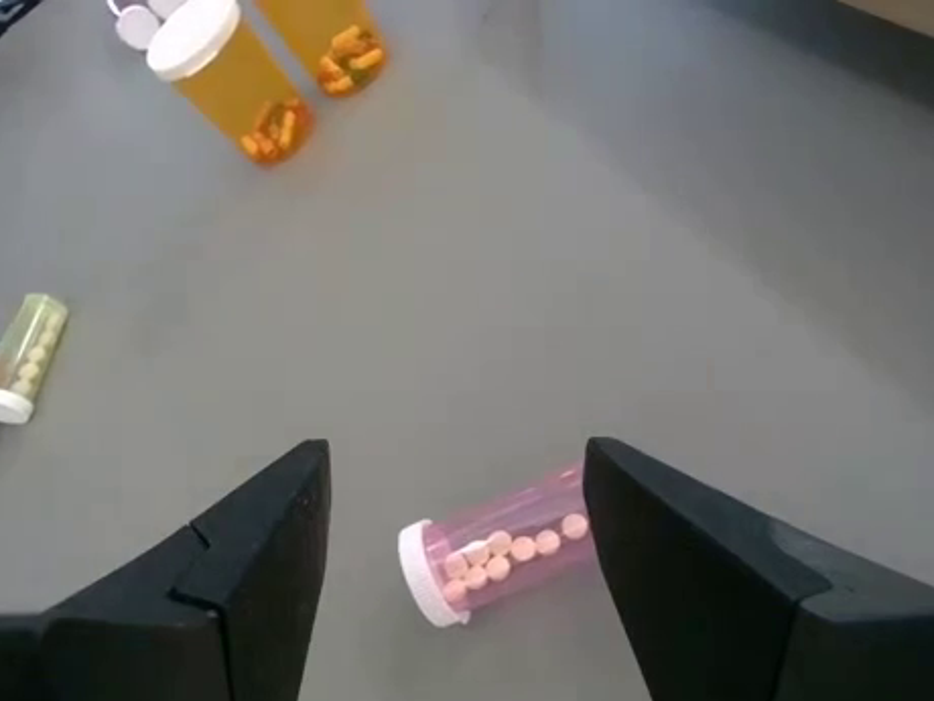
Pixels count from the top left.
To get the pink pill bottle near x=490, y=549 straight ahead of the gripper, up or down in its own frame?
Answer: Down
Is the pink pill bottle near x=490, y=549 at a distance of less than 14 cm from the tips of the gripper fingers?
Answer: Yes
